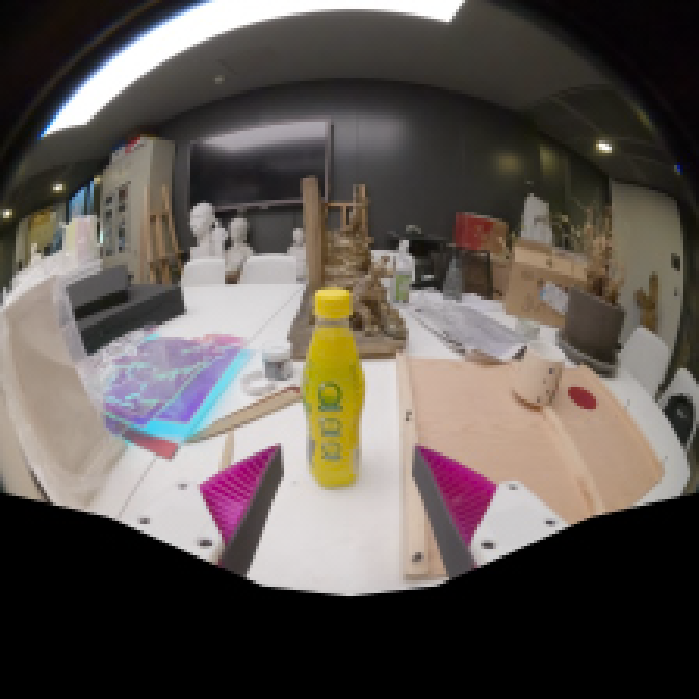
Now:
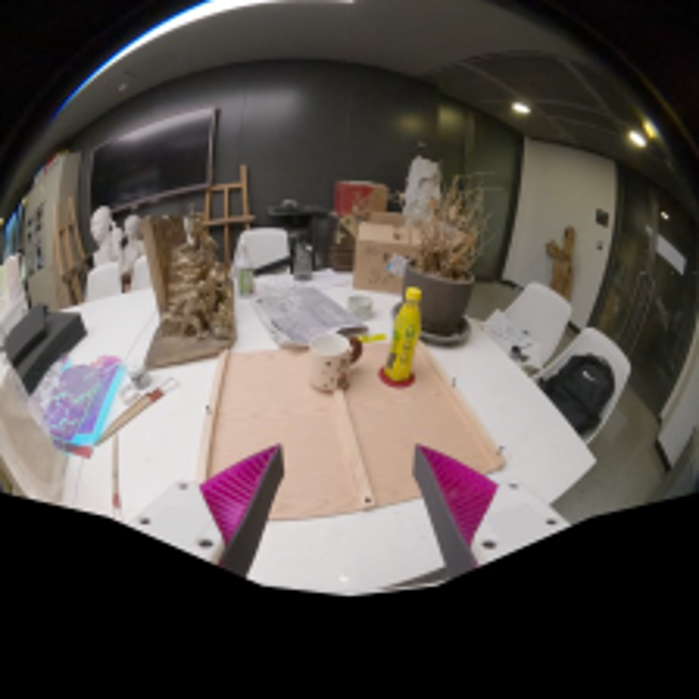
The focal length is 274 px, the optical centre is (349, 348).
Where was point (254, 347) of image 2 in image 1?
[432, 355]
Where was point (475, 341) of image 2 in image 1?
[621, 373]
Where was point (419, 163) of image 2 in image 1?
[532, 201]
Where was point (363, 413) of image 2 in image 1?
[572, 432]
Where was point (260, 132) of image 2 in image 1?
[377, 154]
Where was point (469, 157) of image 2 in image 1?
[569, 199]
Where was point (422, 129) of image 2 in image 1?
[525, 167]
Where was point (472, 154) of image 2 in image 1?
[571, 196]
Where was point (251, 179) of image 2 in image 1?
[369, 201]
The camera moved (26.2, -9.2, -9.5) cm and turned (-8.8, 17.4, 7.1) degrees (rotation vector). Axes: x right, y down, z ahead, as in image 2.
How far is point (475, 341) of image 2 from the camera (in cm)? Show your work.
In image 1: (621, 373)
Lens distortion: too large to triangulate
Depth ≈ 85.2 cm
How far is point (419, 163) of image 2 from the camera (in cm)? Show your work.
In image 1: (532, 201)
Lens distortion: too large to triangulate
Depth ≈ 200.3 cm
